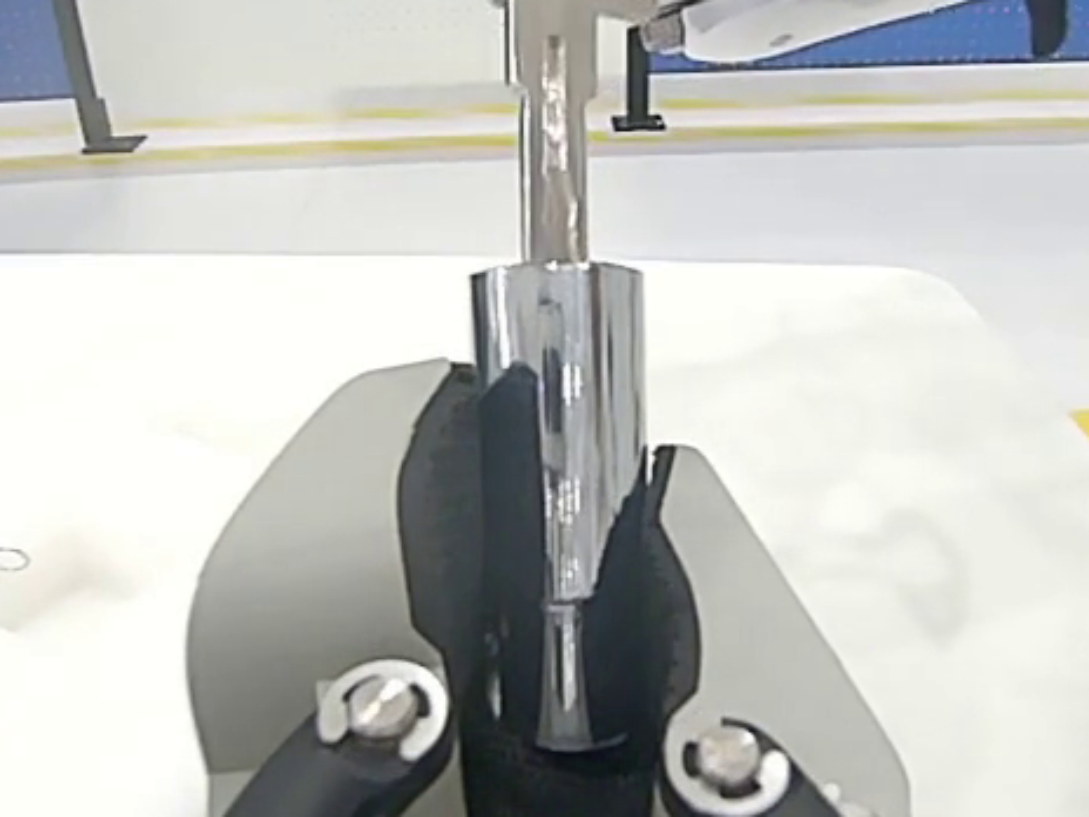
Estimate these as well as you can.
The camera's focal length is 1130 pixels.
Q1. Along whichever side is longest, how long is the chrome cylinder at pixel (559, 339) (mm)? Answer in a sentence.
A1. In the real world, the longest dimension of the chrome cylinder at pixel (559, 339) is about 50mm.

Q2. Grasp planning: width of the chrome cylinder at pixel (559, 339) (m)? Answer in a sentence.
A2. The true width of the chrome cylinder at pixel (559, 339) is 0.015m.

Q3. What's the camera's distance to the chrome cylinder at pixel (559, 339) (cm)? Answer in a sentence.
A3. From where the picture was taken, the chrome cylinder at pixel (559, 339) is about 11.8cm away.

